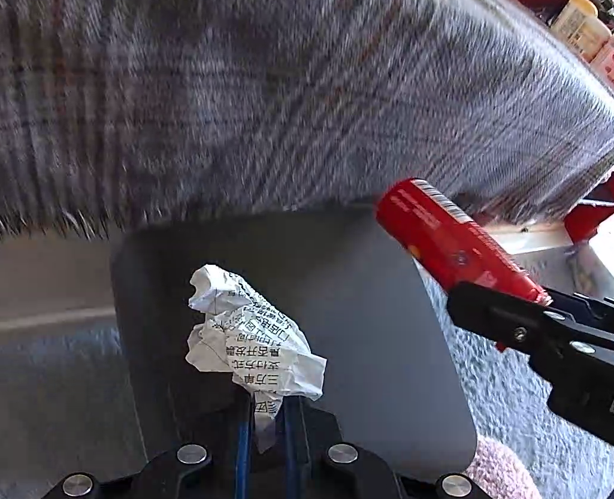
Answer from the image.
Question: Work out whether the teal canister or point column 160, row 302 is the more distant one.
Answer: Not found

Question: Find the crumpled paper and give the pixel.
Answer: column 249, row 336

